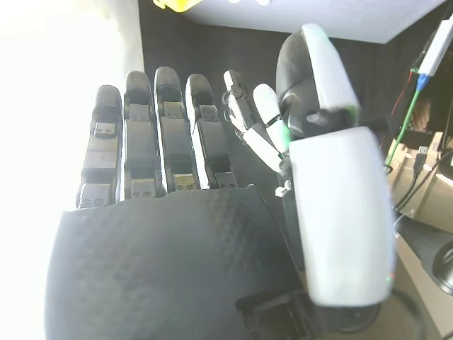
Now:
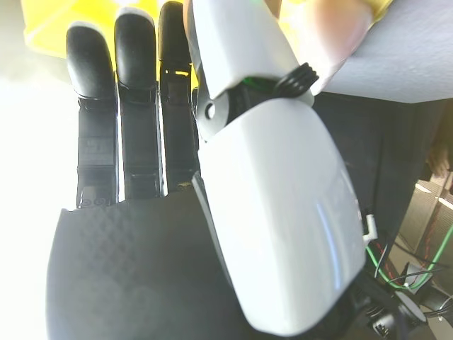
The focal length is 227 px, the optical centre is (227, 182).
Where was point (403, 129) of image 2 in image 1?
[382, 78]
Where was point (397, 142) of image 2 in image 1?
[376, 89]
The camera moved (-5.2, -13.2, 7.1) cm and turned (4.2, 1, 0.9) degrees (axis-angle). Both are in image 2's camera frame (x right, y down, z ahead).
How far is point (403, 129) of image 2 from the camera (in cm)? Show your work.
Same point in image 1: (382, 78)
Lens distortion: too large to triangulate
Depth ≈ 66.2 cm
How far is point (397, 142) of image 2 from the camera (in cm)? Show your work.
Same point in image 1: (376, 89)
Lens distortion: too large to triangulate
Depth ≈ 66.7 cm
